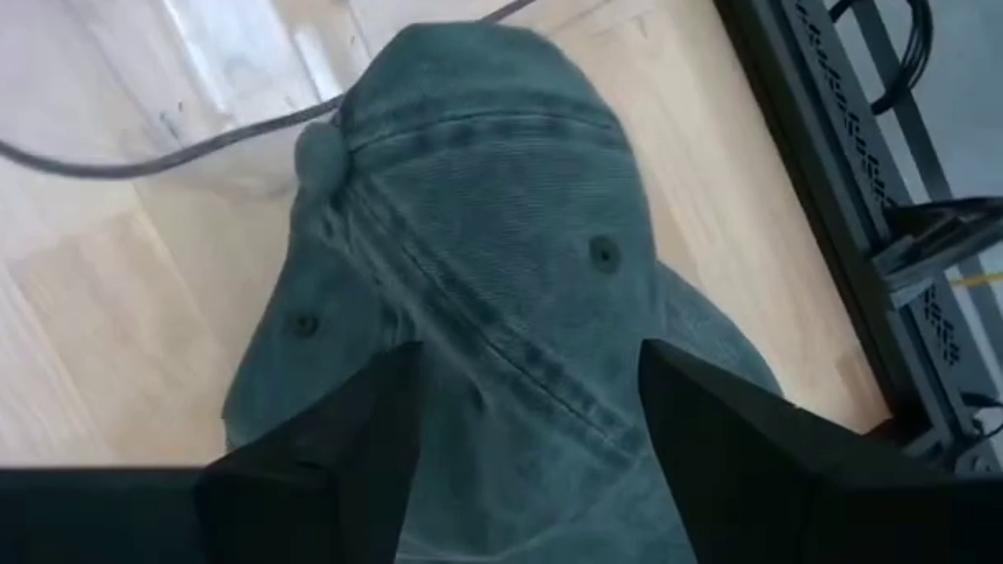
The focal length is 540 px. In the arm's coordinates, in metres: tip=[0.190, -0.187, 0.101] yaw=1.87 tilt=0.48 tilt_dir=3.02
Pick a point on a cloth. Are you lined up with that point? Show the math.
Cloth: pixel (472, 243)
Going straight down, the gripper lands at: (526, 359)
Gap right in the picture ≈ -0.012 m
Gap up in the picture ≈ 0.023 m
Picture right, in the arm's axes = (cos(yaw), sin(yaw)) = (cos(1.87), sin(1.87)) = (-0.295, 0.956)
Picture up, in the arm's axes = (-sin(yaw), cos(yaw)) = (-0.956, -0.295)
Move = gap right * picture right + gap up * picture up = -0.012 * (-0.295, 0.956) + 0.023 * (-0.956, -0.295) = (-0.018, -0.018) m
Goal = tip + move = (0.190, -0.187) + (-0.018, -0.018) = (0.172, -0.205) m
Distance to move = sqrt((-0.018)^2 + (-0.018)^2) = 0.025 m
Lined up (within 0.02 m)? 0.025 >= 0.02, so no
